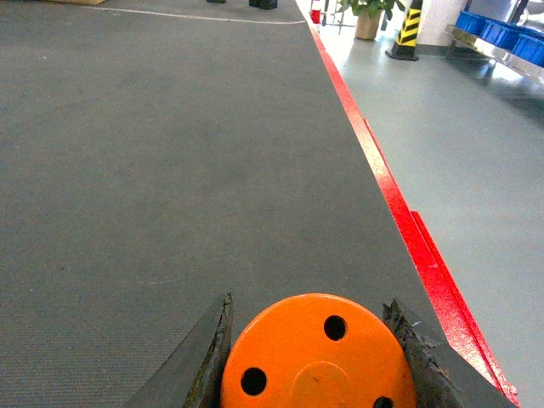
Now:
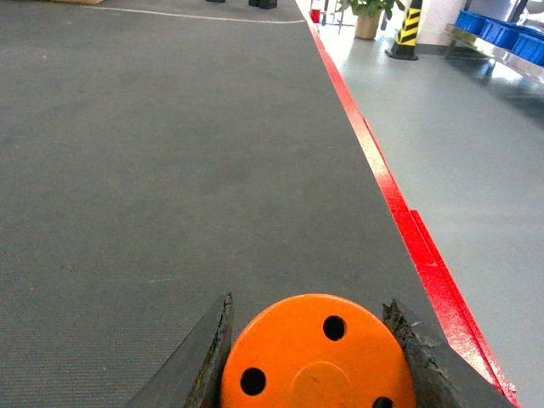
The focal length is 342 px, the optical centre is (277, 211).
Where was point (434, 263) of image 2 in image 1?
[435, 265]
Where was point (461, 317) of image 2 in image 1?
[462, 319]
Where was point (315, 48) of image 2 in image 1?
[316, 49]
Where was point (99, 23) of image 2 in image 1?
[100, 24]
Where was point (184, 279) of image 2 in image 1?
[184, 280]
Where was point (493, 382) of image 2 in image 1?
[494, 384]
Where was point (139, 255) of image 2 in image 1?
[139, 256]
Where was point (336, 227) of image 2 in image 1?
[336, 228]
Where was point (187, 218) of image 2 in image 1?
[187, 219]
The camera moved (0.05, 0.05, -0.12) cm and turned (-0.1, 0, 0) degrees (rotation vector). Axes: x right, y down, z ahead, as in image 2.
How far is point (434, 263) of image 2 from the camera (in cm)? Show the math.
In image 1: (435, 265)
Lens distortion: small
With the camera's turn undone = (435, 265) rotated by (0.1, 0, 0) degrees = (435, 264)
Disparity in x = 435 - 434 = 1 px, too small to triangulate
Depth: about 37.4 cm
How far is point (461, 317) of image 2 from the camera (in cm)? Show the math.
In image 1: (462, 319)
Lens distortion: small
With the camera's turn undone = (462, 319) rotated by (0.1, 0, 0) degrees = (462, 318)
Disparity in x = 462 - 461 = 1 px, too small to triangulate
Depth: about 32.7 cm
